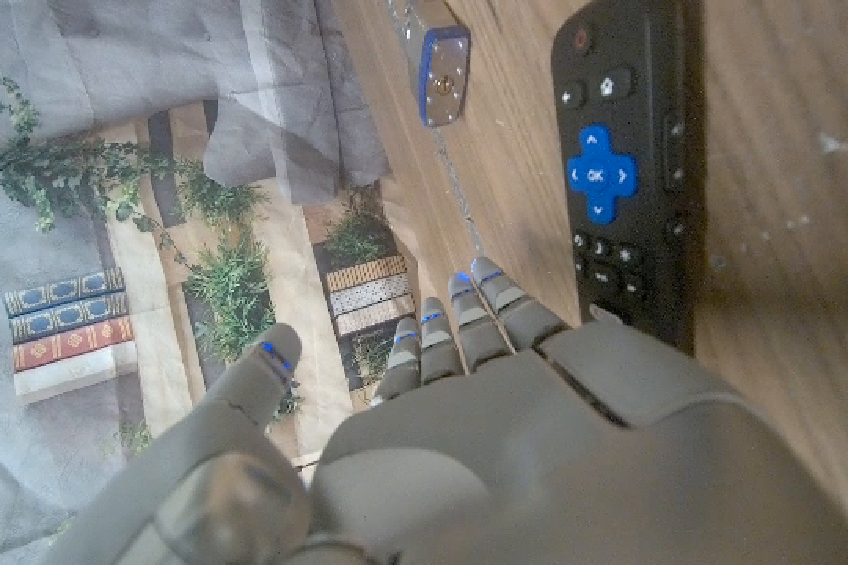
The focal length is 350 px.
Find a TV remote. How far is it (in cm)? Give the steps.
Location: (632, 195)
Edges: (566, 183), (686, 172)
Span in the image = sqrt((686 - 566)**2 + (183 - 172)**2) = 121 px
Physical span ~ 3.7 cm
Depth = focal length * physical span / span in the image = 350 * 3.7 / 121 = 10.7 cm
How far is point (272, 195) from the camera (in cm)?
51.6
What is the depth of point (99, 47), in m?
0.533
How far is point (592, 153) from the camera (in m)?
0.110
